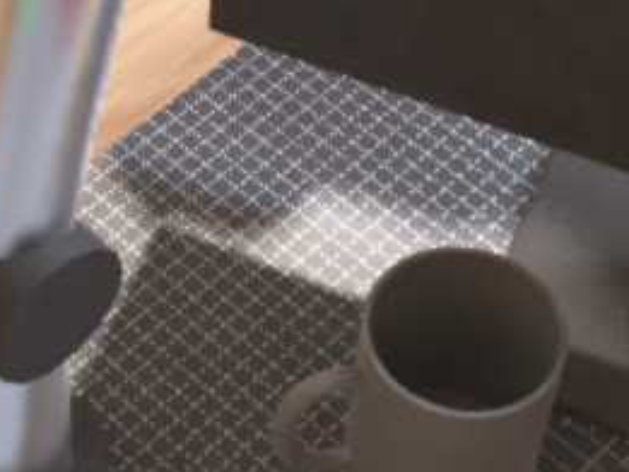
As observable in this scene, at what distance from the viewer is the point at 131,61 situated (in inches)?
55.25

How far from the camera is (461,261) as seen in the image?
90.6cm

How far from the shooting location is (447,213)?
3.446 ft

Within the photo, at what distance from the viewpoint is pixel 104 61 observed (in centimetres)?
71.8

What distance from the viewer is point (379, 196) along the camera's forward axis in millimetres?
1054

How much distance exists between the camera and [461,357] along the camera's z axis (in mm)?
962

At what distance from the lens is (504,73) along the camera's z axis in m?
0.95
